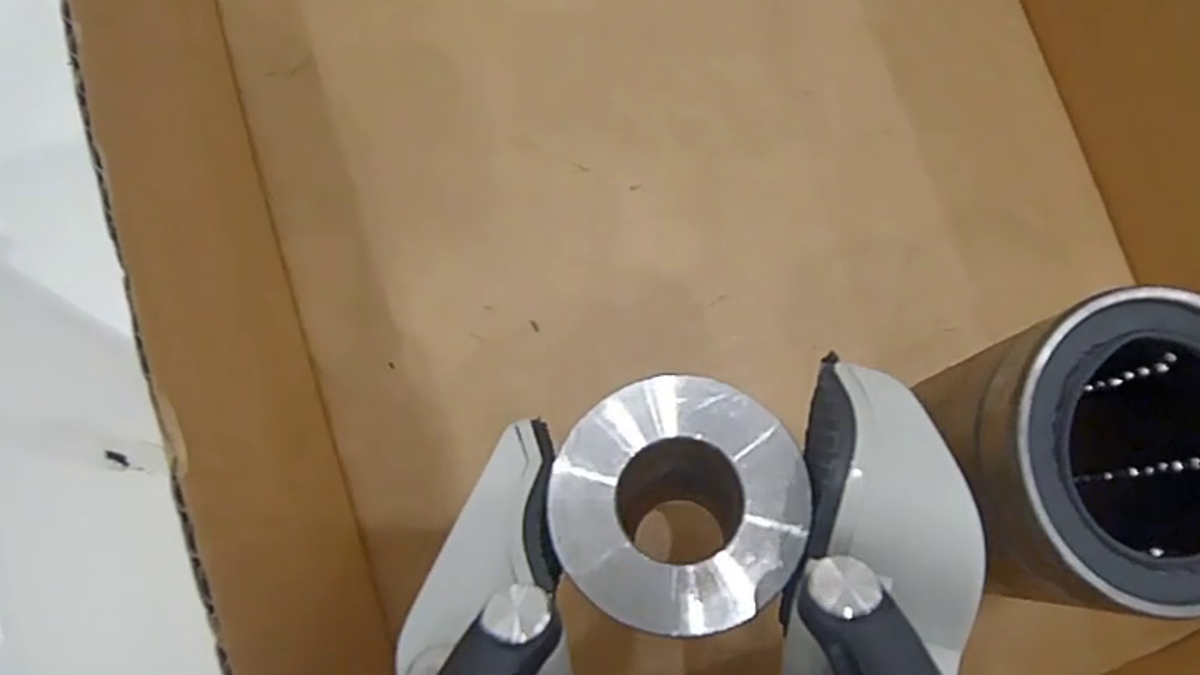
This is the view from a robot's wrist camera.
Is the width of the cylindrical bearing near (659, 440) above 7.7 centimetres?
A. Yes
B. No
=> B
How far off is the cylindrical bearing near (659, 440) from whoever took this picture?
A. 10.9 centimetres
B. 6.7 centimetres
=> A
